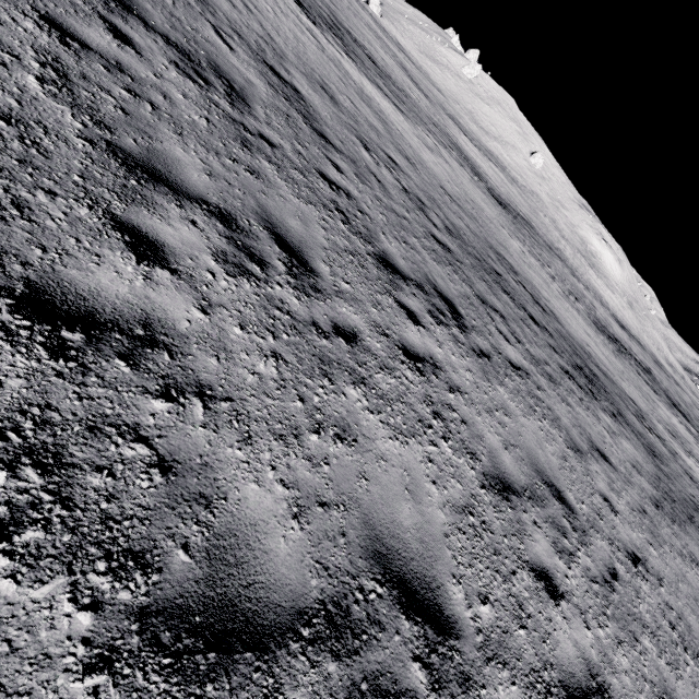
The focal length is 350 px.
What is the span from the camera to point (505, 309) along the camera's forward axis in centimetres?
1052

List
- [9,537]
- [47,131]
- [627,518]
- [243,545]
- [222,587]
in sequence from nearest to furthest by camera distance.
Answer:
[9,537] < [222,587] < [243,545] < [47,131] < [627,518]

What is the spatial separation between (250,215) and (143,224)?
5.04ft

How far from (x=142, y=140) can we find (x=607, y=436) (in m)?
12.5

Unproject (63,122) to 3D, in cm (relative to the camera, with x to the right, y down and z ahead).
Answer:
(-269, -214, 329)

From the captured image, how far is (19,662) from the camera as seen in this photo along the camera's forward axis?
147cm

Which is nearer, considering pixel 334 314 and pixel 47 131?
pixel 47 131

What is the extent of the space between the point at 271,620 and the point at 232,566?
0.41 meters

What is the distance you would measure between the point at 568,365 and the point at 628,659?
9.02 metres

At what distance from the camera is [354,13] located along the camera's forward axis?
3972 cm

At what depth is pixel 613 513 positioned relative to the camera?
23.1 feet

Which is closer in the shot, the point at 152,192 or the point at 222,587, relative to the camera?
the point at 222,587

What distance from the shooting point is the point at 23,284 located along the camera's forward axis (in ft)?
7.52

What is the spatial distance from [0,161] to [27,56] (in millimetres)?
1756

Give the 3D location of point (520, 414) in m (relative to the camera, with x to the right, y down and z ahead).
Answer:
(3.30, 1.26, 6.76)

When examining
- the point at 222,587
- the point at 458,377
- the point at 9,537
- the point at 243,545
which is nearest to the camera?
the point at 9,537

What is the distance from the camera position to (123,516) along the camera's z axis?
1.97m

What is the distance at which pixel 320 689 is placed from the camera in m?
2.14

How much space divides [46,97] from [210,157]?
169 cm

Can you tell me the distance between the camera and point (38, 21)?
3873 millimetres

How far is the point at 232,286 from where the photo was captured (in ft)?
11.7

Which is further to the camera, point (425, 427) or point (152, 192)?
point (425, 427)

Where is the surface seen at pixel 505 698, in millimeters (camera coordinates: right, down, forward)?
(1329, 2980, 2984)
